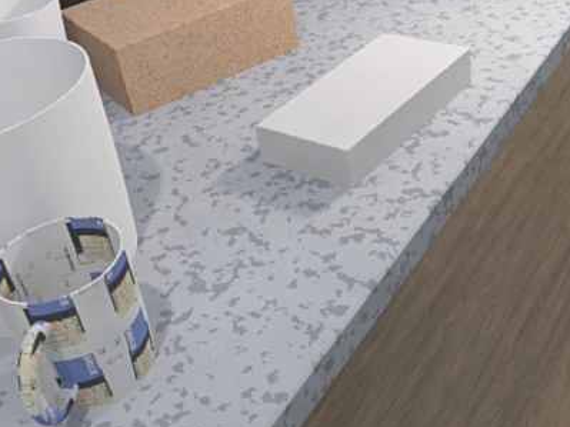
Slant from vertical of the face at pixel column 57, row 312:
0 deg
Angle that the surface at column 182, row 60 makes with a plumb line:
0 deg
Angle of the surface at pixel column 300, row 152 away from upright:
0 deg
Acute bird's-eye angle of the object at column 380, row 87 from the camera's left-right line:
51 deg
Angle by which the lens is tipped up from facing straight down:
55 deg
